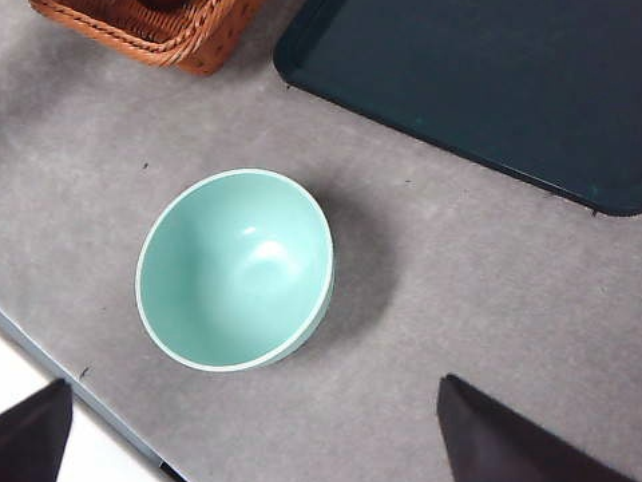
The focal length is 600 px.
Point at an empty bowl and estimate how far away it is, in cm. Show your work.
Pixel: (236, 269)
Edge pixels: (234, 170), (234, 370)
Span in pixels = 370 - 170 = 200 px
Actual span ≈ 12.0 cm
Distance from the camera = focal length × actual span / span in pixels = 600 × 12.0 / 200 = 36.0 cm
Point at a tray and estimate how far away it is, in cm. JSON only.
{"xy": [484, 52], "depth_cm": 38.2}
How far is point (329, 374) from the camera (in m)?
0.352
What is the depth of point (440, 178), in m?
0.368
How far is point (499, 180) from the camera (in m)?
0.354
